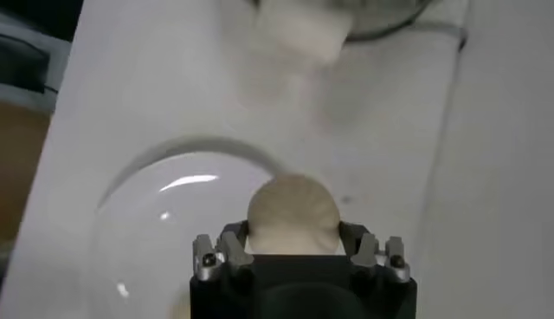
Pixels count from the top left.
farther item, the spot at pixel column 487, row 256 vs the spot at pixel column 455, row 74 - the spot at pixel column 455, row 74
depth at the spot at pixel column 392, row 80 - 49 cm
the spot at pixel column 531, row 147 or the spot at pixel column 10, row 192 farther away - the spot at pixel column 10, row 192
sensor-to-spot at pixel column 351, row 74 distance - 47 cm
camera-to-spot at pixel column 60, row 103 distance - 39 cm
